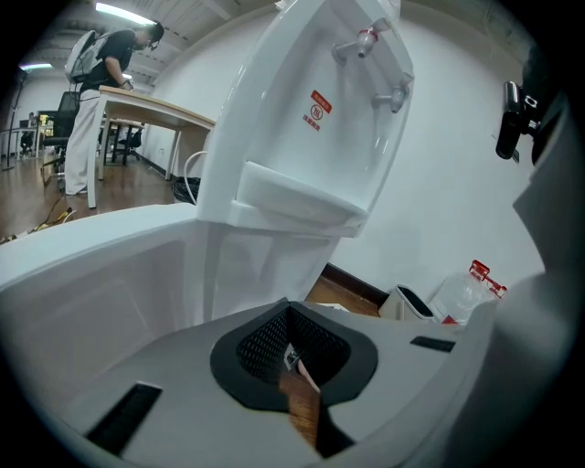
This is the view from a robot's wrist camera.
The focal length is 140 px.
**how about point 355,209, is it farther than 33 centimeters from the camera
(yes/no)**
no

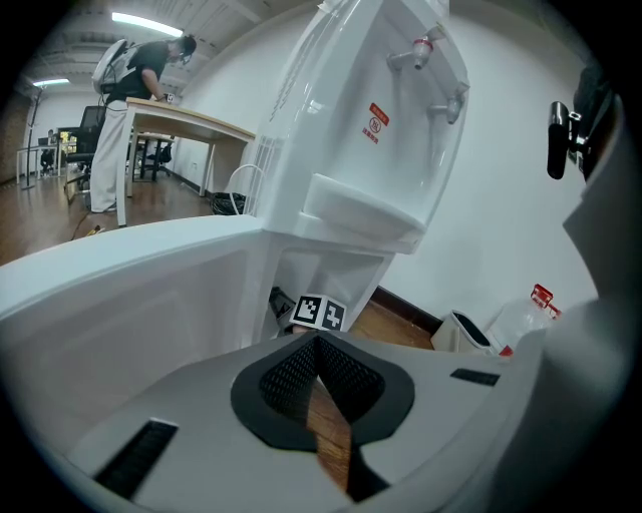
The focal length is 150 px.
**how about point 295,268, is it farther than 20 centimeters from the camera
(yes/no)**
yes

